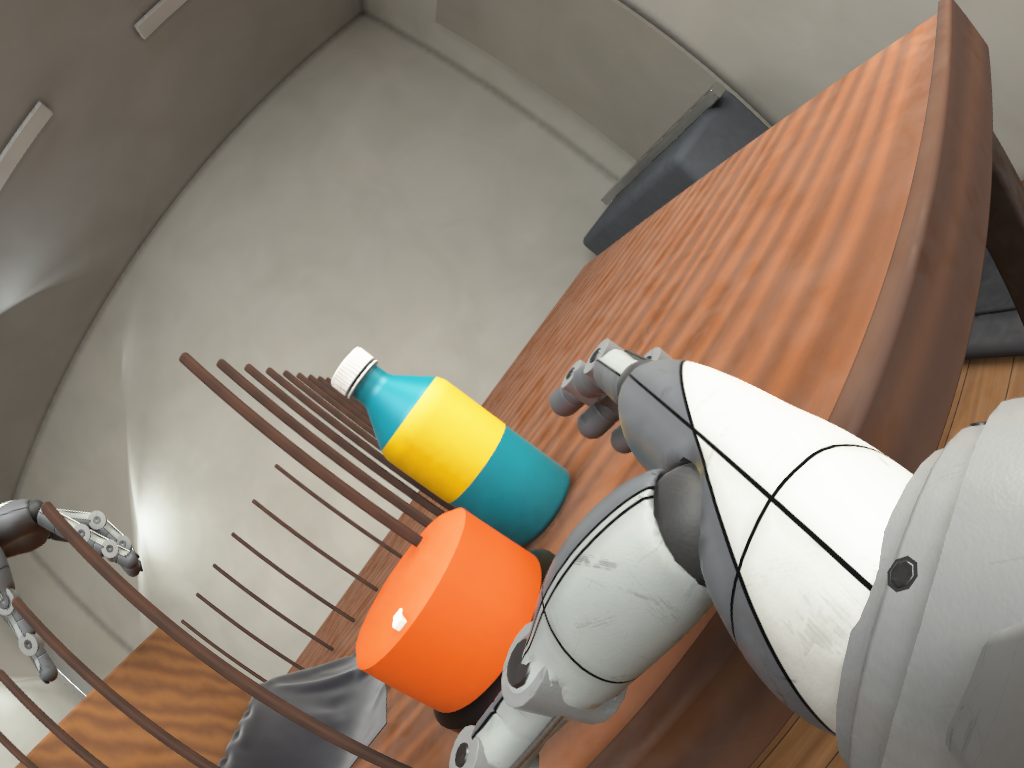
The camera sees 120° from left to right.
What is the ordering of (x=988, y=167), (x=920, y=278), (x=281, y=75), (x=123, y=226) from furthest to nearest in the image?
(x=281, y=75), (x=123, y=226), (x=988, y=167), (x=920, y=278)

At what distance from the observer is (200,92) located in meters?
1.554

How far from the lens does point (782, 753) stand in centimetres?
64.4

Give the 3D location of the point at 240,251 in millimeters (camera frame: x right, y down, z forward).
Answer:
(-1272, -621, 1983)

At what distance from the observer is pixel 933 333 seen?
0.147m

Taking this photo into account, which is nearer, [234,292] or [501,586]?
[501,586]

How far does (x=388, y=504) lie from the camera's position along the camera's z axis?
2.092m

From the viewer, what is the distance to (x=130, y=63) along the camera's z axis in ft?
3.593

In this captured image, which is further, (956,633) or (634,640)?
(634,640)

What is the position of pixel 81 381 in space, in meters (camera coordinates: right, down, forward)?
(-2.194, -0.013, 1.802)

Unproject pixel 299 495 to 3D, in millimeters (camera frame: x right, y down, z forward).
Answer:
(-959, 503, 2019)

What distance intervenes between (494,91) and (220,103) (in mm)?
1377

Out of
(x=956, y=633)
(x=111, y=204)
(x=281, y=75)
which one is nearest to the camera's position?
(x=956, y=633)

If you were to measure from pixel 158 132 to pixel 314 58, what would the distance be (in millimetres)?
973

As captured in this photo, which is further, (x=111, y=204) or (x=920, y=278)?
(x=111, y=204)

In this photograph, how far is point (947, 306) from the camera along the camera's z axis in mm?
150

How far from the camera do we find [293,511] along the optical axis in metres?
2.011

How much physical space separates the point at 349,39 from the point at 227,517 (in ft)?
8.303

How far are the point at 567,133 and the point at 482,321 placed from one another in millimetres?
1058

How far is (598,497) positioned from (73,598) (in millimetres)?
3074

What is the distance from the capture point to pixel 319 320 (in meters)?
2.052

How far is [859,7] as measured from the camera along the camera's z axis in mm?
781

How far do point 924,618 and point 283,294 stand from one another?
230.3 cm
